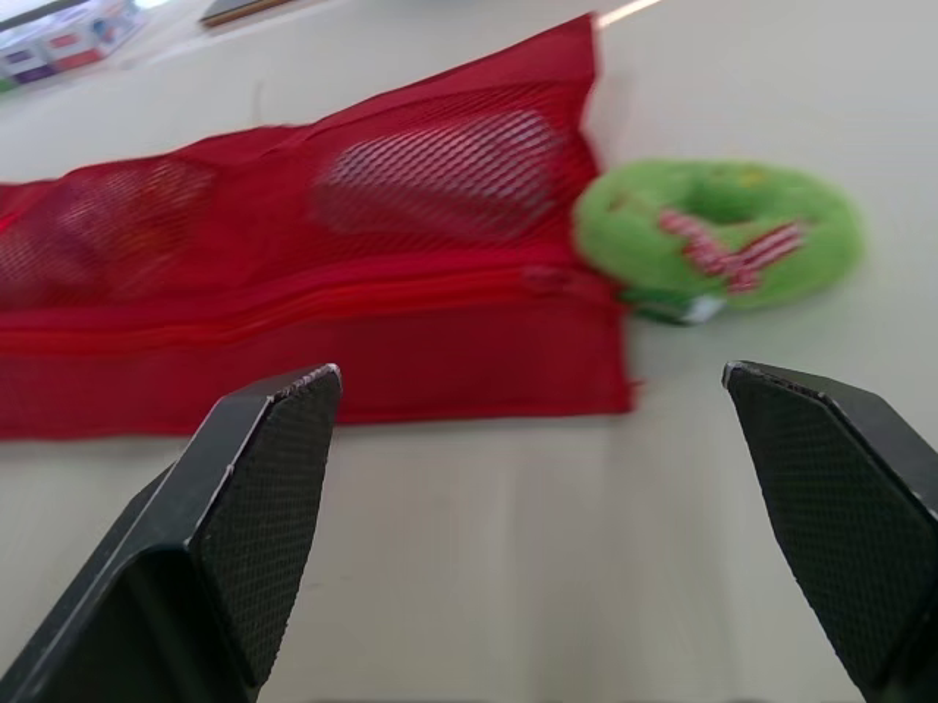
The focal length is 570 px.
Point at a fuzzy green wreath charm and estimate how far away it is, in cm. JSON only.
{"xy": [701, 237], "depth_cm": 15.1}
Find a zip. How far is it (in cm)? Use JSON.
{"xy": [522, 281], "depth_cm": 16.2}
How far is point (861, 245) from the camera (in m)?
0.153
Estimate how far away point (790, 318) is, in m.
0.146
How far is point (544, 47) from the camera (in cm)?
23.5
